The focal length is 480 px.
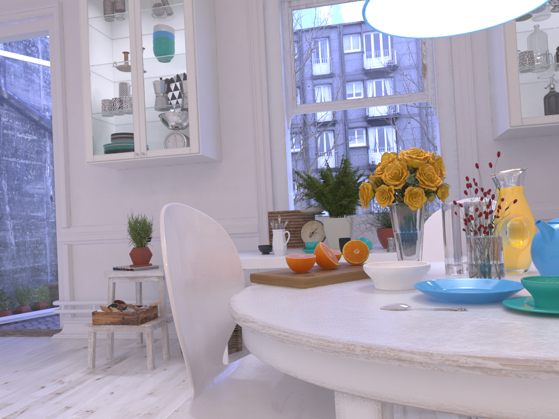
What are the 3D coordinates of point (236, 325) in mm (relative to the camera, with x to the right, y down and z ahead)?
(-265, 720, 2991)

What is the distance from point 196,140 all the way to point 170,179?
0.57 meters

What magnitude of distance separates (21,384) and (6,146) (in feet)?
8.38

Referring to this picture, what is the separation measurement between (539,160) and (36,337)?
12.3 feet

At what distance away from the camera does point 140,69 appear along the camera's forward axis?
10.3 feet

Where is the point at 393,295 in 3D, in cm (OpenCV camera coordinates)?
(23, 17, 97)

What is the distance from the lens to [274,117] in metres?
3.39

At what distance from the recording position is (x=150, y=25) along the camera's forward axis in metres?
3.13

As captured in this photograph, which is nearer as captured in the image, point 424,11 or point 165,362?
point 424,11

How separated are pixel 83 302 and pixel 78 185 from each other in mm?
876

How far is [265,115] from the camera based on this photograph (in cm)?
337

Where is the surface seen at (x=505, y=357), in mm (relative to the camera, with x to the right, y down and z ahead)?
(245, 161, 526)

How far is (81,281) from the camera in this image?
3658mm

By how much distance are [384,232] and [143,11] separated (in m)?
2.10

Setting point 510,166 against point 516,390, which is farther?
point 510,166

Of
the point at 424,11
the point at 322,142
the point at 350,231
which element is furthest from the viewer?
the point at 322,142

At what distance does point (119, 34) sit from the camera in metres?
3.17

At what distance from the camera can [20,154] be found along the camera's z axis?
4410mm

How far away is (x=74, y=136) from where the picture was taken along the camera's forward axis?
145 inches

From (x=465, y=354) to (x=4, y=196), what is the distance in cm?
459

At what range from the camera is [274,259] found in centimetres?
230

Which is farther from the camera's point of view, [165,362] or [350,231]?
[165,362]

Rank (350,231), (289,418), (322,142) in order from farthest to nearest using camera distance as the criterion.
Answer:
(322,142), (350,231), (289,418)
